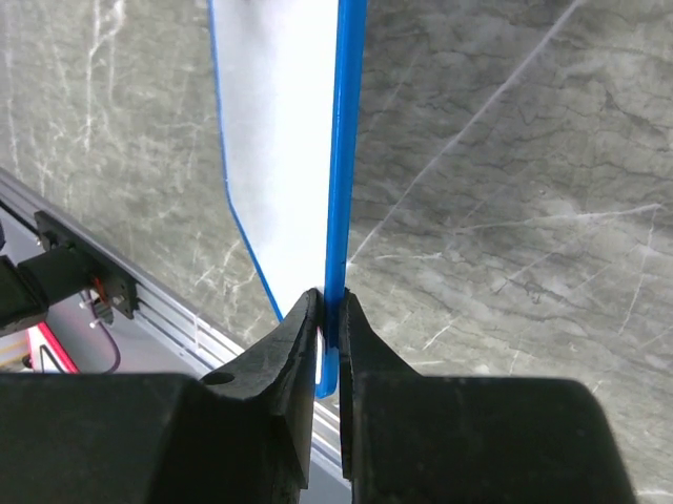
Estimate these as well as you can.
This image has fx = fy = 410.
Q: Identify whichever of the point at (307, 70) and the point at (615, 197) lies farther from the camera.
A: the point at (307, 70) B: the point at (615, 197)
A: B: the point at (615, 197)
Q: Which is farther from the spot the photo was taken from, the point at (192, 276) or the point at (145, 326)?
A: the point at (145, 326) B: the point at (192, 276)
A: A: the point at (145, 326)
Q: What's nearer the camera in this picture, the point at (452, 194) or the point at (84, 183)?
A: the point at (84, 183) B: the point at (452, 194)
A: B: the point at (452, 194)
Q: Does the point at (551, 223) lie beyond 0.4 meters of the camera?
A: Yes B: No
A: B: No
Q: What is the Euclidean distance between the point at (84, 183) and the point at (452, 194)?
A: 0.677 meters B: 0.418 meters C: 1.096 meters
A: B: 0.418 meters
